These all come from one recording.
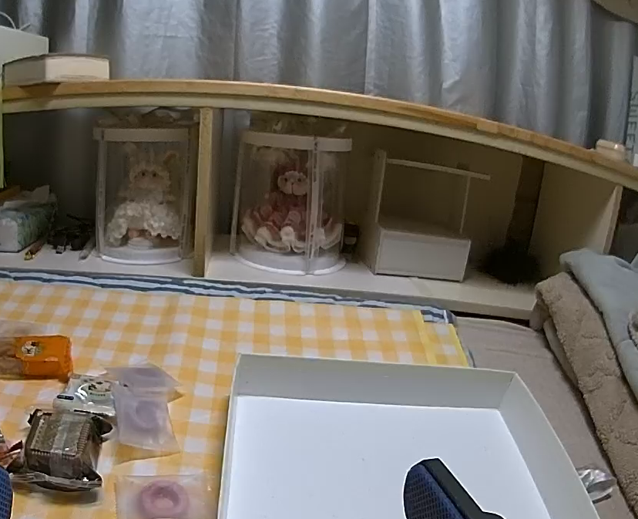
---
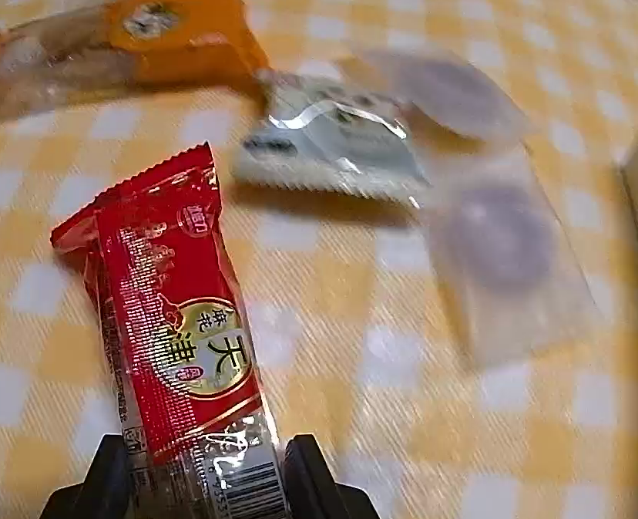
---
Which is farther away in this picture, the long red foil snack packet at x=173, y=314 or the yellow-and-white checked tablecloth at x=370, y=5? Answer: The yellow-and-white checked tablecloth is further.
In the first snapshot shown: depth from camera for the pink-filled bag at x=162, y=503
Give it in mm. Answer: That's 306 mm.
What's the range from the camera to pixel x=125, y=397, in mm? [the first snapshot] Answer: Somewhere near 388 mm.
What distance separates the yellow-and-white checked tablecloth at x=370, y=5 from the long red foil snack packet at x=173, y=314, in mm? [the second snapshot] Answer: Close to 193 mm.
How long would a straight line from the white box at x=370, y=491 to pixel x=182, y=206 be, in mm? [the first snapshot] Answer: The distance is about 516 mm.
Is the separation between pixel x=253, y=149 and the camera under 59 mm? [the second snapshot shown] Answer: no
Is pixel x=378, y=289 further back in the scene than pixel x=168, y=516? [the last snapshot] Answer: yes
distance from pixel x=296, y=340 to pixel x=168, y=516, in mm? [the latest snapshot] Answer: About 64 mm, straight-line.
